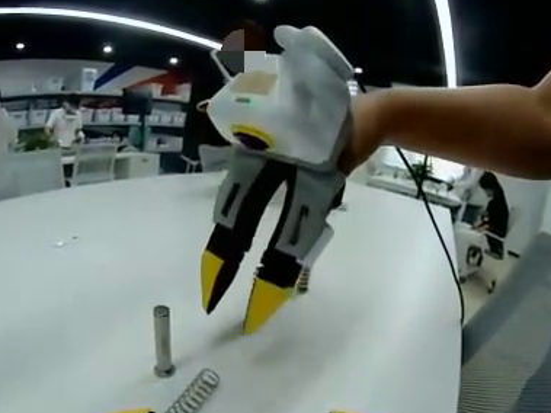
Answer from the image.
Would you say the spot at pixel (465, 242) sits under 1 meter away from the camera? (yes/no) no
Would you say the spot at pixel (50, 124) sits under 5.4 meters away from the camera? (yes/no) yes
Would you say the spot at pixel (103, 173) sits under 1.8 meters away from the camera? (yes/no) no
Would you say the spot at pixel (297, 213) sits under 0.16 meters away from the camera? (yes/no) no
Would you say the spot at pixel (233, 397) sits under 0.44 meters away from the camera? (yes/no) yes
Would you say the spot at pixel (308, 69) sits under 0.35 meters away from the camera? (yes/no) yes
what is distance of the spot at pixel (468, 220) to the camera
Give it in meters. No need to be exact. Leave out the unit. 3.3
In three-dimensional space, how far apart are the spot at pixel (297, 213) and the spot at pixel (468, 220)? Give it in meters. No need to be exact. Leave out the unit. 3.9
